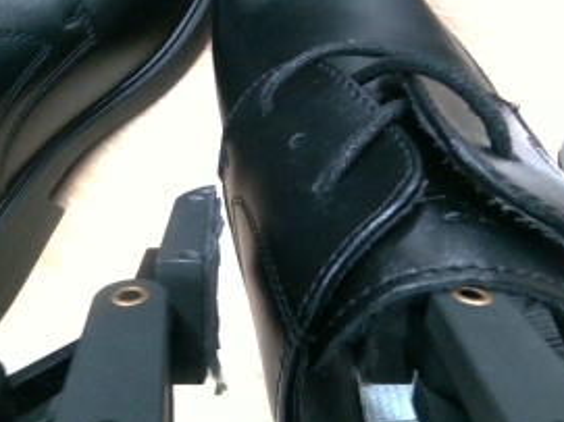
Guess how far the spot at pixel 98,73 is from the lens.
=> It's roughly 18.4 cm from the lens.
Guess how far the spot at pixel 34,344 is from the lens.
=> It's roughly 18.8 cm from the lens.
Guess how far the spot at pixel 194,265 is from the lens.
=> It's roughly 7.5 cm from the lens.
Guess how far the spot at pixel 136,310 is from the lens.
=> It's roughly 6.6 cm from the lens.
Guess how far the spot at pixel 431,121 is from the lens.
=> It's roughly 8.8 cm from the lens.
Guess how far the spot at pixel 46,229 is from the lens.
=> It's roughly 20.2 cm from the lens.
